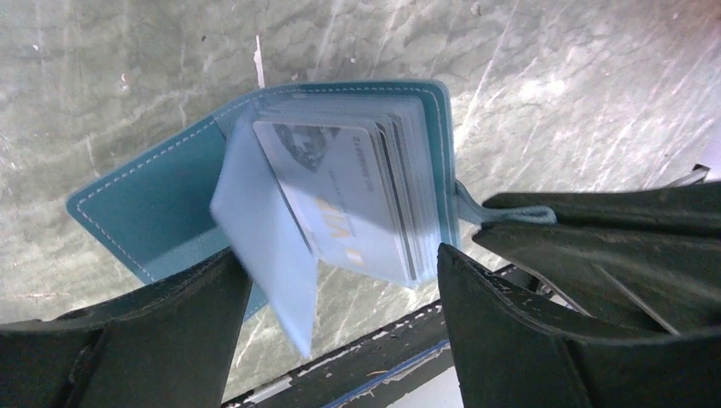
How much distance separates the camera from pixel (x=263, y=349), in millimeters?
It's roughly 235 millimeters from the lens.

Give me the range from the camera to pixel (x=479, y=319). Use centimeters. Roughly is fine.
Depth: 10 centimeters.

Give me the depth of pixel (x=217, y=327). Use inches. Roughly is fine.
Its depth is about 4 inches.

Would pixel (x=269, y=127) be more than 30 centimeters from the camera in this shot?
no

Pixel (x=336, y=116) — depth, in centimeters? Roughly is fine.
Pixel (x=336, y=116) sits about 13 centimeters away.

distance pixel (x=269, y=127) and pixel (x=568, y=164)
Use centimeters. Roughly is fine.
Close to 28 centimeters.

